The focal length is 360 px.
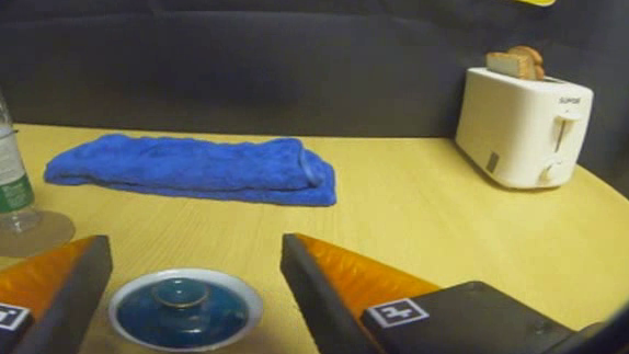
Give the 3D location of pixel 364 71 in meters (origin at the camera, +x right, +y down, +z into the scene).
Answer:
(0.086, -0.179, 0.540)

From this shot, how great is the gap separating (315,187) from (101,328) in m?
0.276

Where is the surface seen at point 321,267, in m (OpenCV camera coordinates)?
(0.004, 0.037, 0.129)

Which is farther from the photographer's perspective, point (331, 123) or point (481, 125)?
point (331, 123)

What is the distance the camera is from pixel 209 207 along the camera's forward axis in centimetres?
36.5

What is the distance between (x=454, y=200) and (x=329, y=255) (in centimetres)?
32.1

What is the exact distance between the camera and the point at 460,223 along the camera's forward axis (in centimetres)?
36.5

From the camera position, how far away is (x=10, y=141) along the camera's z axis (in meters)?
0.226

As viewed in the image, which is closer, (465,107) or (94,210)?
(94,210)

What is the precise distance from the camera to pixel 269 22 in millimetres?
478

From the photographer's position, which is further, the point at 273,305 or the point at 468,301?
the point at 273,305

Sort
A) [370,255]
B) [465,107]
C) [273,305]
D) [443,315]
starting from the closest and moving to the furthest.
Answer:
[443,315] → [273,305] → [370,255] → [465,107]

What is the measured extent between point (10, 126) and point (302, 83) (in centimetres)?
41.9

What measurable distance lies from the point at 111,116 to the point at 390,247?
52.5 cm

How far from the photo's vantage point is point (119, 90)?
526 millimetres

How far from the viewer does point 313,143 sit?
580 millimetres

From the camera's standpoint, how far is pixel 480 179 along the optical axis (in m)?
0.474

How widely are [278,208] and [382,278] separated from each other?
0.871ft

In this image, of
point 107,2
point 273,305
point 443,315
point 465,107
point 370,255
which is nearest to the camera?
point 443,315

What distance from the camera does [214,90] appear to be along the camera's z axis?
0.541 m

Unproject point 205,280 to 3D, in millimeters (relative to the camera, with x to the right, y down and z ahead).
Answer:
(-57, 67, 190)

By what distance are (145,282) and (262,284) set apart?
101 millimetres

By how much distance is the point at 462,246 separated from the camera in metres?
0.325
